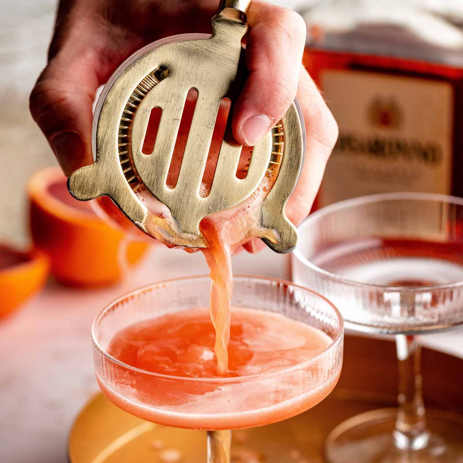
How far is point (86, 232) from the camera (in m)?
0.847
